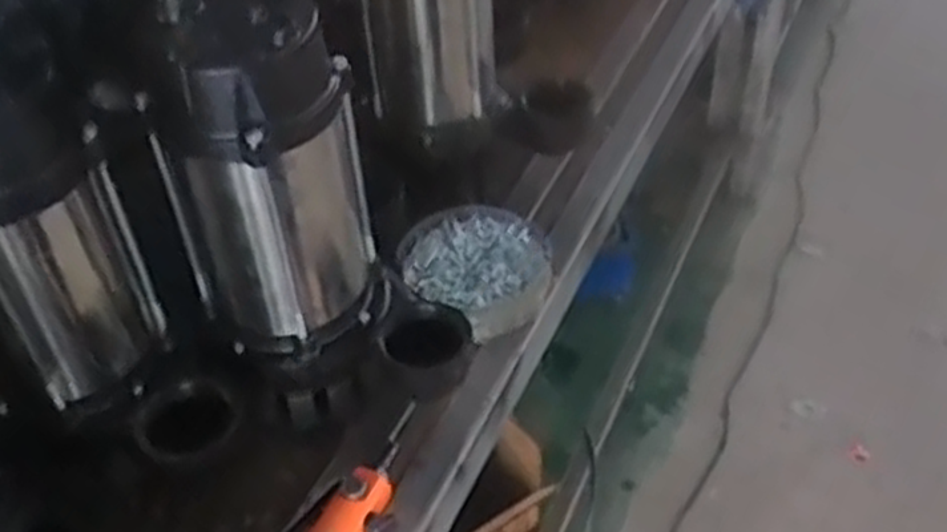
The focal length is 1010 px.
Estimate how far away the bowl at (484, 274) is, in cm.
93.0
